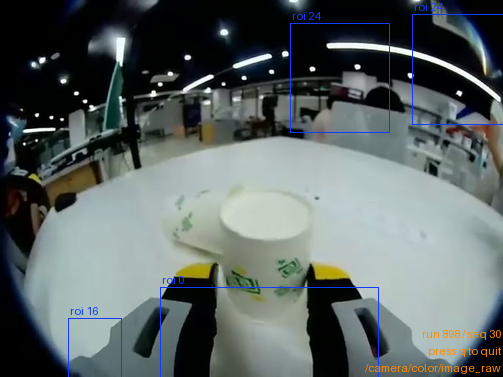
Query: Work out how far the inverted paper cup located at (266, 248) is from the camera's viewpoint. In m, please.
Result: 0.07
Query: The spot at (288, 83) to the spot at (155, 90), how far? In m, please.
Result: 4.70
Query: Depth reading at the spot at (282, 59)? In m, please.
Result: 3.74
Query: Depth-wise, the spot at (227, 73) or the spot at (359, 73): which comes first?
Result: spot at (359, 73)
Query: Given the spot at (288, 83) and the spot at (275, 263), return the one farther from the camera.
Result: spot at (288, 83)
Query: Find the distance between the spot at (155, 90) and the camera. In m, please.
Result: 4.26
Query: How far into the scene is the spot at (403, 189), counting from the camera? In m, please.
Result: 0.31
